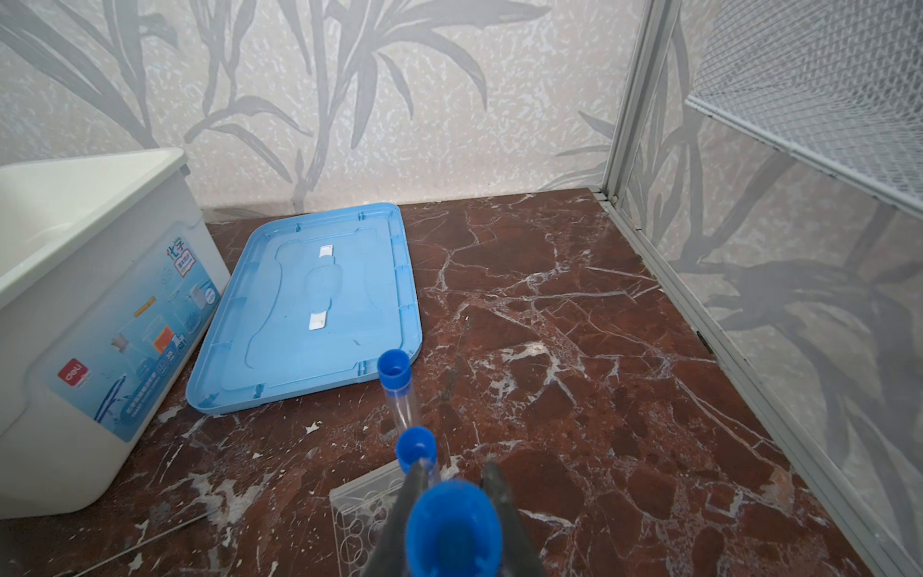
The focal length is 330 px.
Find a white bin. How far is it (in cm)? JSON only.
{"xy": [113, 271], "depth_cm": 28.5}
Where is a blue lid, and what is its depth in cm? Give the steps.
Pixel: (318, 301)
Edges: (211, 324), (414, 284)
Size in the image = √((414 − 211)² + (324 − 284)²) = 207 px
Real size ≈ 25.1 cm
Depth = focal length × real size / size in the image = 330 × 25.1 / 207 = 40.0 cm
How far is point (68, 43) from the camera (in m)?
0.467
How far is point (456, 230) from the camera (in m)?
0.527
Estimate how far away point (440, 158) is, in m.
0.594
